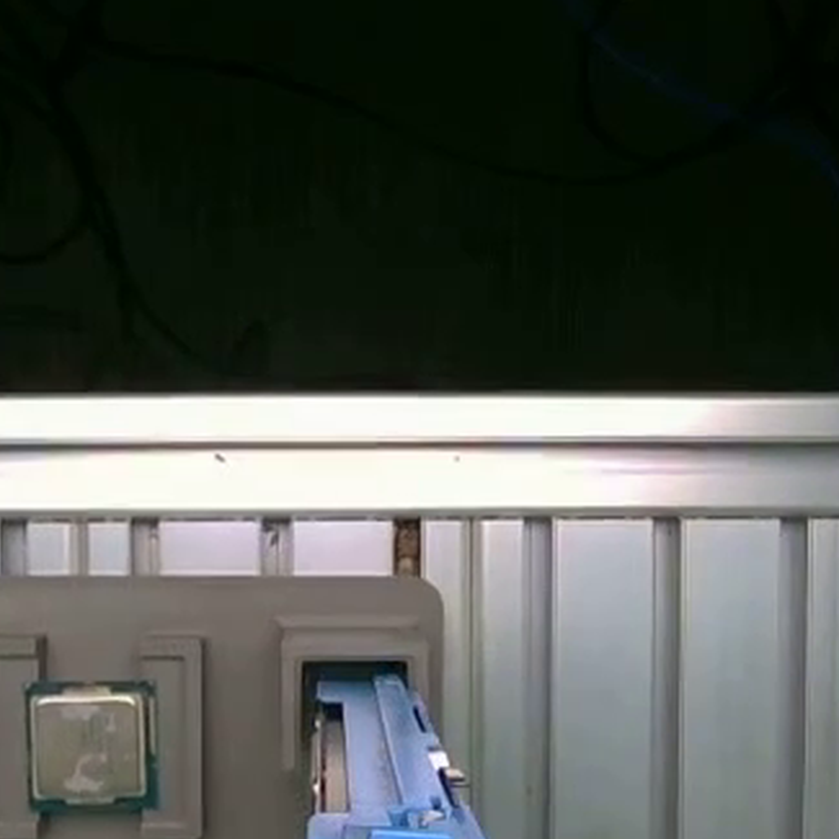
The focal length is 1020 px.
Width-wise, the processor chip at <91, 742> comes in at 3.6 cm.
